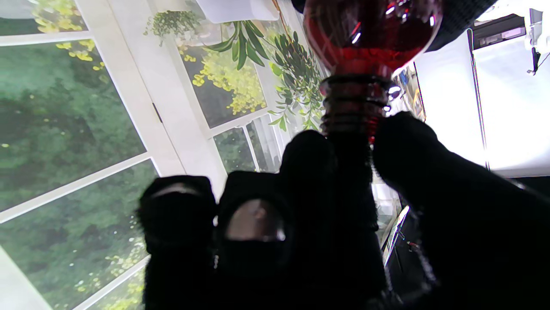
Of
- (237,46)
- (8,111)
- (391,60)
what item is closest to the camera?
(391,60)

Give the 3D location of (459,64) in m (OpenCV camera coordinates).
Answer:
(2.380, -1.187, 3.113)

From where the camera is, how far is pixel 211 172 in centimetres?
52.2

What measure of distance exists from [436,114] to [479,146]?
717 millimetres

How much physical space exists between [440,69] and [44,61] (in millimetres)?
3970

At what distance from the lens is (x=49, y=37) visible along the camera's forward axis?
1.084ft

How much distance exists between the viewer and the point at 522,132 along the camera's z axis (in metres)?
2.973

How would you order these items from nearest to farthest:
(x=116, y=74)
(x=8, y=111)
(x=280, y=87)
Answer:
(x=8, y=111) < (x=116, y=74) < (x=280, y=87)

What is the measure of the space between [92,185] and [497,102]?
163.39 inches

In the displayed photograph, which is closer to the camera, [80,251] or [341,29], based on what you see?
[341,29]

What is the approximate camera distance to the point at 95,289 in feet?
1.190

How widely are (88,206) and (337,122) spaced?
0.424 meters

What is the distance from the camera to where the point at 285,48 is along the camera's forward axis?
2.475ft

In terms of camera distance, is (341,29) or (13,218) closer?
(341,29)

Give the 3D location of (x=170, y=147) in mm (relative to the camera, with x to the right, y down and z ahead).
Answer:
(-214, -12, 455)

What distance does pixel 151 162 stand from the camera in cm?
42.7

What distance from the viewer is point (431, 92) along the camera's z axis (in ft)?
10.869

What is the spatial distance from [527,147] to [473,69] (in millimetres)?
1222

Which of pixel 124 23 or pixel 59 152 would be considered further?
pixel 124 23

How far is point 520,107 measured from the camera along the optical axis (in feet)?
9.564

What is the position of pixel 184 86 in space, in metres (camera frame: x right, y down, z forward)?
(-0.196, -0.136, 0.477)

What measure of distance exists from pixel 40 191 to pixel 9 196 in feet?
0.094

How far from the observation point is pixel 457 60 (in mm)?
3109
